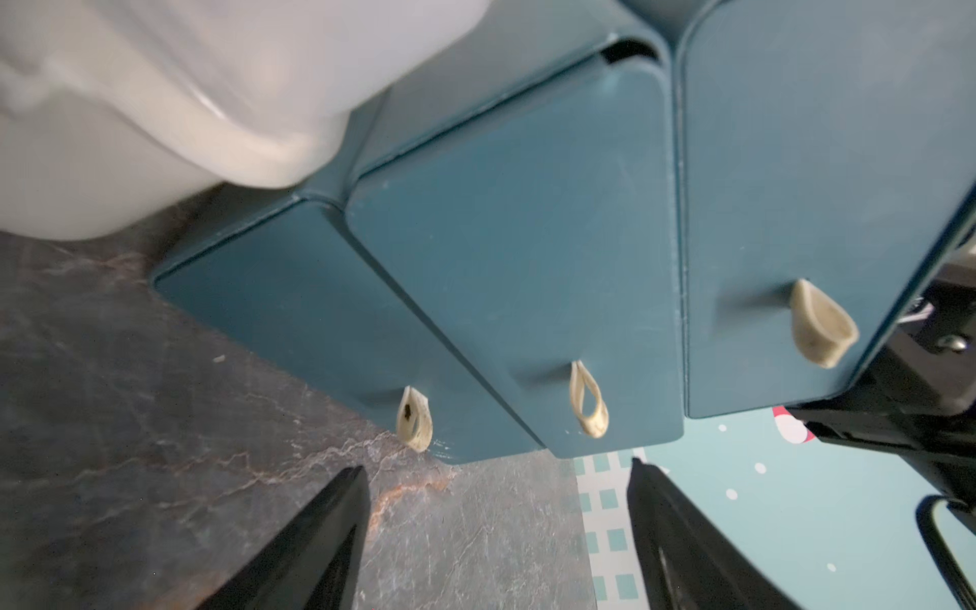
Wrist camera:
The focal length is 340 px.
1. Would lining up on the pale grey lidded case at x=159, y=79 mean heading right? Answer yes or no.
No.
